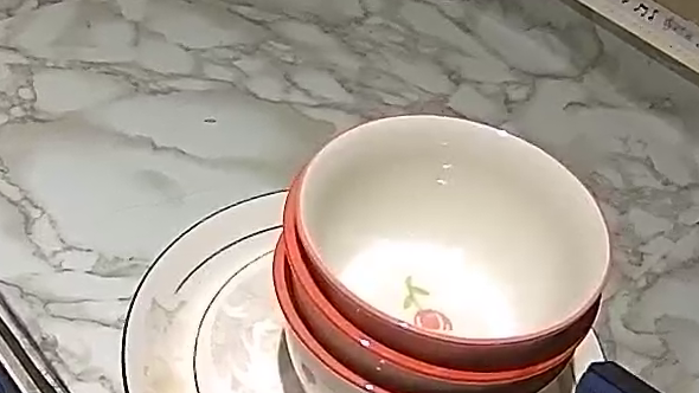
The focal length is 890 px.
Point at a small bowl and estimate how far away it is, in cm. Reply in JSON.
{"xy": [443, 233], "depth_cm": 35.5}
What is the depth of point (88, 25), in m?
0.60
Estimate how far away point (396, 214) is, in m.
0.35
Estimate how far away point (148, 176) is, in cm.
48.8
